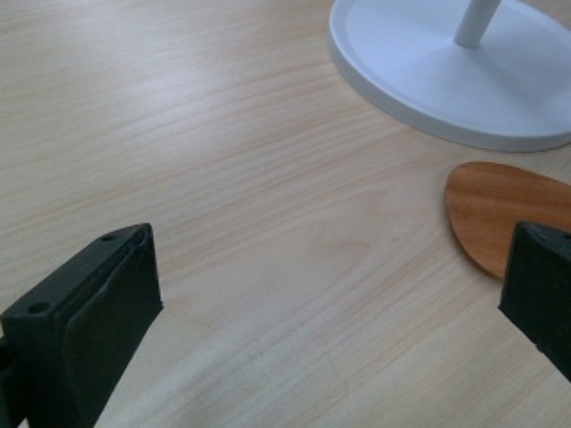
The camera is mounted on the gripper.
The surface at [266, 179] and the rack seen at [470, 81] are 161 millimeters apart.
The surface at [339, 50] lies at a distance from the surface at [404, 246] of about 149 millimeters.
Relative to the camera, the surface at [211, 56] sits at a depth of 262 millimeters.
